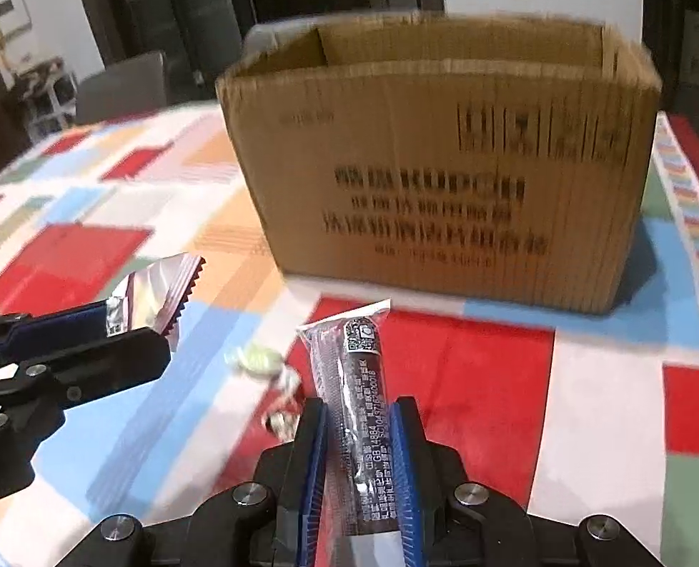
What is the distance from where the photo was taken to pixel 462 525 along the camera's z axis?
72mm

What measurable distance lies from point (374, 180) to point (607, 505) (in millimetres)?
208

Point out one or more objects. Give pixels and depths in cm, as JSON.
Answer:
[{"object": "green candy", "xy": [256, 360], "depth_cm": 26.4}]

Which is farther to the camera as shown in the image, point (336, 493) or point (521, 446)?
point (521, 446)

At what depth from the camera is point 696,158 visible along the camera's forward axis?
0.357 m

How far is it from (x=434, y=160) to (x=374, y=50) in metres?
0.163

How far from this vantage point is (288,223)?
0.934ft

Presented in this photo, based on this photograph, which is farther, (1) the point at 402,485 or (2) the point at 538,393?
(2) the point at 538,393

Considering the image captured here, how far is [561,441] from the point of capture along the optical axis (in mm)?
197

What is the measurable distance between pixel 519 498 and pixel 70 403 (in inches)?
7.54

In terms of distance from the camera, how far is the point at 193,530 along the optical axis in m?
0.066

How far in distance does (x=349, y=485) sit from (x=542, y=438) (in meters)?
0.137

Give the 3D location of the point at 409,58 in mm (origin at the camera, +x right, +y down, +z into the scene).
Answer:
(46, -176, 310)

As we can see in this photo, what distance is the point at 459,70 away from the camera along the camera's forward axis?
17.3 cm

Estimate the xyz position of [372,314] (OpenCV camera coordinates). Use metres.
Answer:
(0.007, 0.010, 0.143)

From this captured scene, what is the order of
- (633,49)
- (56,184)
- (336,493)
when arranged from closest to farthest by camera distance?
1. (336,493)
2. (633,49)
3. (56,184)

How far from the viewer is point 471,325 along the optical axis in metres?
0.264

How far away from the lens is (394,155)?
0.716 ft
